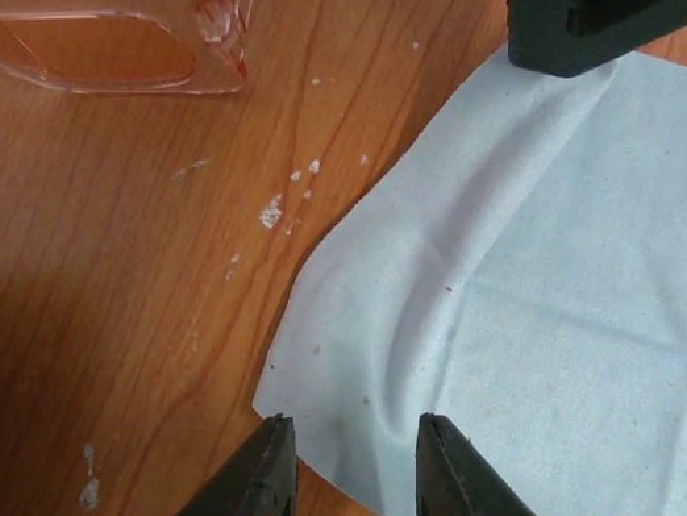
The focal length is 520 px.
The sunglasses @ (211,25) lies at a distance from the light-blue cloth @ (590,312) of about 4 inches.
The surface at (174,478) lies at a distance from the surface at (613,174) of about 5 inches.
The surface at (573,179) lies at a distance from the surface at (117,57) of about 5 inches.
The surface at (377,234) lies at a distance from the surface at (613,241) of about 2 inches.
For the sunglasses @ (211,25) versus the surface at (377,234), closer to the camera is the sunglasses @ (211,25).
